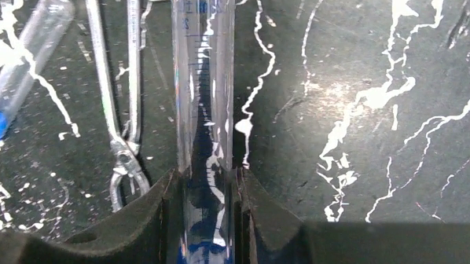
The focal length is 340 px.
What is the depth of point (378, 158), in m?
0.150
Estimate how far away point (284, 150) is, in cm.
15.3
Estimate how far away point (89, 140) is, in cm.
16.2
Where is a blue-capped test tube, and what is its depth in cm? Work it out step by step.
Location: (51, 17)
Endpoints: (7, 64), (34, 80)
Span in pixels = √((34 - 7)² + (80 - 64)²) = 31 px
Physical span ≈ 1.3 cm
Depth = focal length · physical span / span in pixels = 340 · 1.3 / 31 = 14.3 cm
